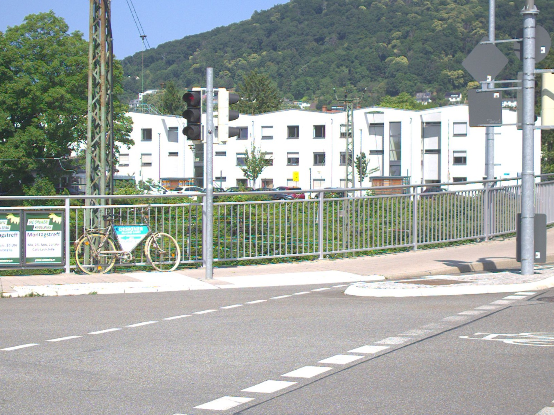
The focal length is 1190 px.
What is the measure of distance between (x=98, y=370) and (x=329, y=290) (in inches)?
314

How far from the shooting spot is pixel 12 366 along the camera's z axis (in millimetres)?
9891

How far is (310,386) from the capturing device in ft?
29.5

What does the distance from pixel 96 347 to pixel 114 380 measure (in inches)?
75.3

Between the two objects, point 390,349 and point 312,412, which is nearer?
point 312,412

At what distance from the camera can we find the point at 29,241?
19549 mm

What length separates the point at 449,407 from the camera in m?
8.04

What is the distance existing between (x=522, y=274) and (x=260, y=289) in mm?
4210

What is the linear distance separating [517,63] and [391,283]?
406 cm

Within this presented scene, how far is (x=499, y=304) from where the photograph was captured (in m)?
15.1

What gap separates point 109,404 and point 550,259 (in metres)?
15.1

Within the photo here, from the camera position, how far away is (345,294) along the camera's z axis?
1657 centimetres

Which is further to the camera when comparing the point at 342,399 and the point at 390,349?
the point at 390,349

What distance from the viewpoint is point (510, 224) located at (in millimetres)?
25767

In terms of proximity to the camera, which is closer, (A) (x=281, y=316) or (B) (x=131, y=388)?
(B) (x=131, y=388)

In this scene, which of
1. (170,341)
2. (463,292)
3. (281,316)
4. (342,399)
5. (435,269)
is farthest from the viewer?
(435,269)

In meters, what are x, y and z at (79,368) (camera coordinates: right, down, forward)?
(-1.64, 1.33, 9.87)

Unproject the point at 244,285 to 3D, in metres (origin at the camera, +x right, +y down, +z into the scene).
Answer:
(-0.50, 1.21, 18.51)

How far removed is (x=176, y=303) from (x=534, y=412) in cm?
826

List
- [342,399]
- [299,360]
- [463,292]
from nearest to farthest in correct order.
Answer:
1. [342,399]
2. [299,360]
3. [463,292]

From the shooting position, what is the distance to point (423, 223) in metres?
23.5

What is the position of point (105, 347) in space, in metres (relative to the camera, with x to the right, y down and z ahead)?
(-1.61, 1.30, 11.06)

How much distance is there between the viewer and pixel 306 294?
1661 centimetres
